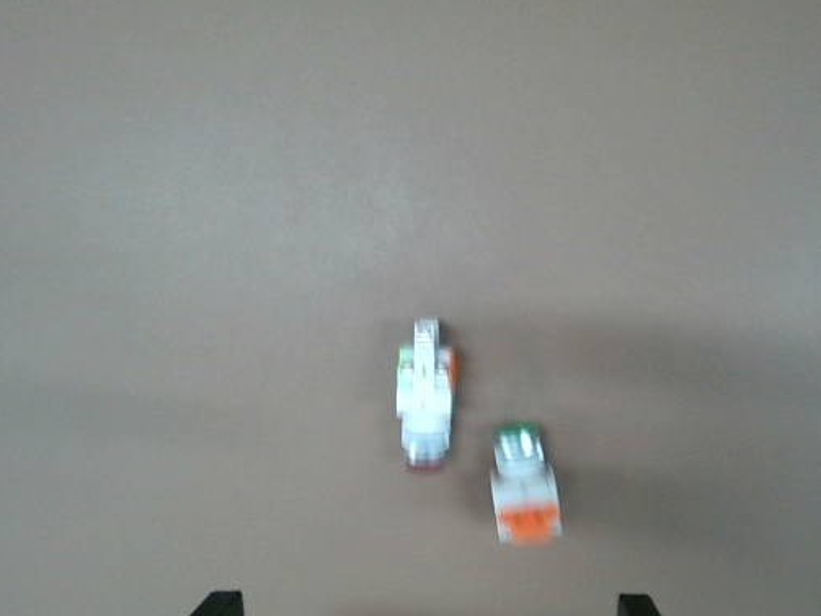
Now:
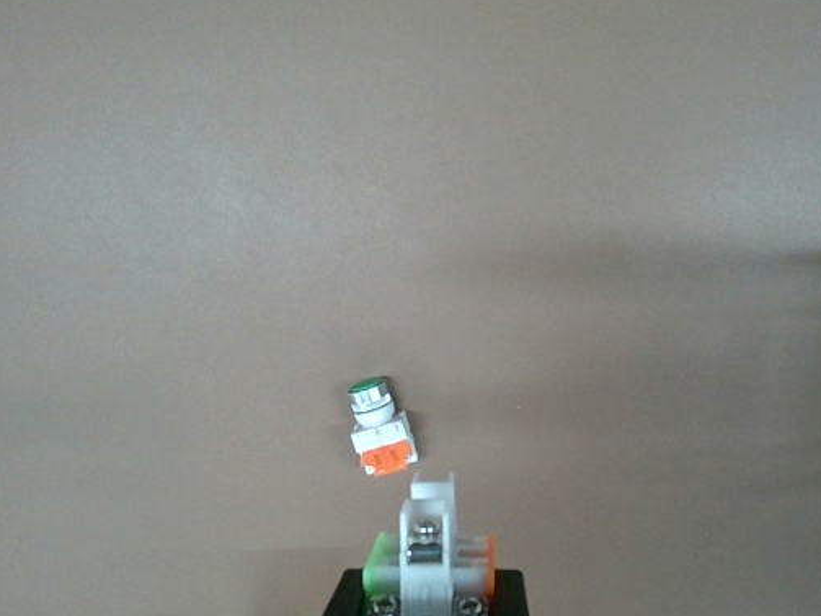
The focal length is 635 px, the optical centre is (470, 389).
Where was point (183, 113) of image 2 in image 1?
[363, 91]
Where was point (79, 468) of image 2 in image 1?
[163, 473]
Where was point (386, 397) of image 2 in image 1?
[536, 447]
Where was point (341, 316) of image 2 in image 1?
[498, 344]
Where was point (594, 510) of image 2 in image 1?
out of view
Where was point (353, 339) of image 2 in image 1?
[506, 372]
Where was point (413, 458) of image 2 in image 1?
[556, 522]
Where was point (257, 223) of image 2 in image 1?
[421, 224]
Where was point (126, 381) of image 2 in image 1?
[237, 382]
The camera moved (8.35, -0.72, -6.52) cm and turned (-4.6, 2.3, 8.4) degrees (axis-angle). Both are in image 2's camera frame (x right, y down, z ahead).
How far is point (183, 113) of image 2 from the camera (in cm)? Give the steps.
Match in image 1: (363, 91)
Lens distortion: small
Without the rotation = (363, 91) rotated by (4.6, -2.3, -8.4) degrees = (283, 45)
Disparity in x = 283 - 183 = 100 px
Pixels from centre = 283 - 470 = -187 px
Depth = (focal length * move right - pixels from centre * move ahead) / disparity = (635 * 8.35 - (-187) * (-6.52)) / 100 = (5302.25 - 1219.24) / 100 = 4083.01 / 100 = 40.8 cm
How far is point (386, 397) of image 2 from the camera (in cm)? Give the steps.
Match in image 1: (536, 447)
Lens distortion: small
Without the rotation = (536, 447) rotated by (4.6, -2.3, -8.4) degrees = (514, 388)
Disparity in x = 514 - 386 = 128 px
Pixels from centre = 514 - 470 = 44 px
Depth = (focal length * move right - pixels from centre * move ahead) / disparity = (635 * 8.35 - 44 * (-6.52)) / 128 = (5302.25 - (-286.88)) / 128 = 5589.13 / 128 = 43.7 cm
